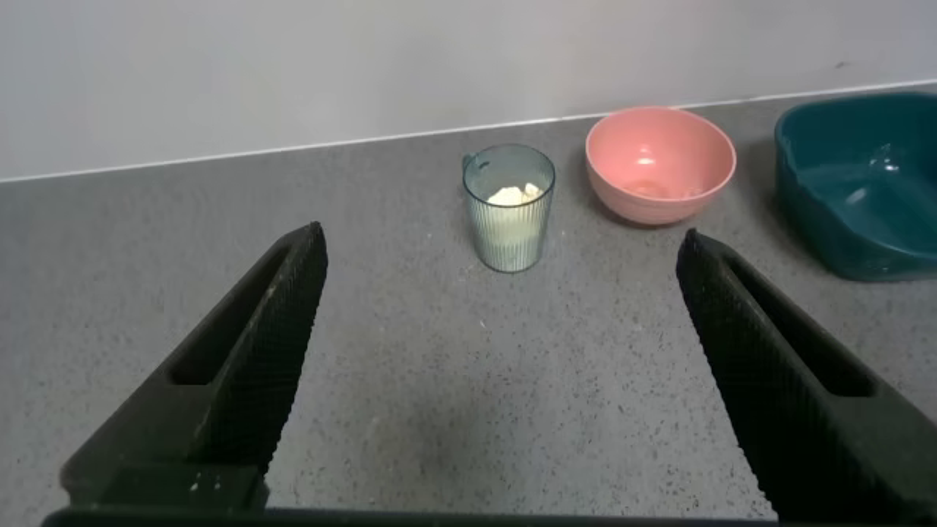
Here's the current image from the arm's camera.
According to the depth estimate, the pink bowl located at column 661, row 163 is 53.7 cm from the camera.
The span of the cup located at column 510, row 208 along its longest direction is 12.9 cm.
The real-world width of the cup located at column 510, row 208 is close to 7.3 cm.
